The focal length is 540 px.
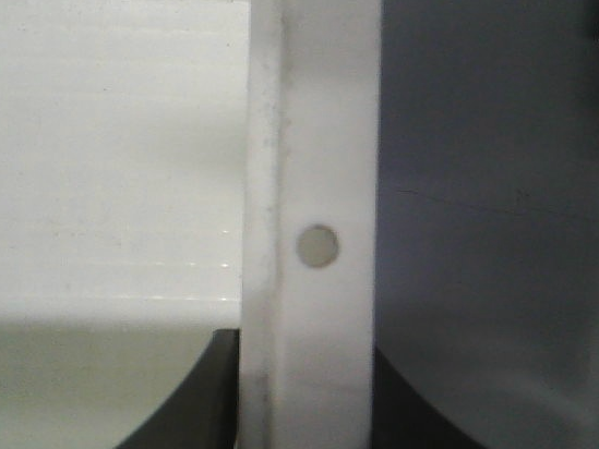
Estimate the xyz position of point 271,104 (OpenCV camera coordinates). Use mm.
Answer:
(-4, -18, 81)

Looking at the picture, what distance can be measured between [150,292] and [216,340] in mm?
271

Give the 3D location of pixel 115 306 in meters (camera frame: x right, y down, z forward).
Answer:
(-0.124, 0.055, 0.362)

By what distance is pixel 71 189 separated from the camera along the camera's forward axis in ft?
1.243

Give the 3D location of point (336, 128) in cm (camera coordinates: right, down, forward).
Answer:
(0.5, -1.4, 8.0)

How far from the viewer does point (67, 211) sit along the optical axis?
1.228 feet

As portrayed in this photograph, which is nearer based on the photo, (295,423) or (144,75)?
(295,423)

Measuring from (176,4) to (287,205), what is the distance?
15.98 inches

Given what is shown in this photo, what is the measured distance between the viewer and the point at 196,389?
0.089m

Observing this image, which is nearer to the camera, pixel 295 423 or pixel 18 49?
pixel 295 423

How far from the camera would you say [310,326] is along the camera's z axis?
79mm

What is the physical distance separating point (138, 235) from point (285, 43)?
31.4 centimetres

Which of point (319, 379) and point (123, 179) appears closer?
point (319, 379)

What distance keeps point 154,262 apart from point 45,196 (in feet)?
0.298

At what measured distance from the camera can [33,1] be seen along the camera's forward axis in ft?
1.325

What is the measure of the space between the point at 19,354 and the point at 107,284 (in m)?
0.069

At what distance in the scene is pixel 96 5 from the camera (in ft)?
1.320

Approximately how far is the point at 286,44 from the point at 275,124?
0.012 m

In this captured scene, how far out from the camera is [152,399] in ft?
1.199

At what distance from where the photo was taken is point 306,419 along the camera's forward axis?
8.0 cm

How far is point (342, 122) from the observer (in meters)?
0.080
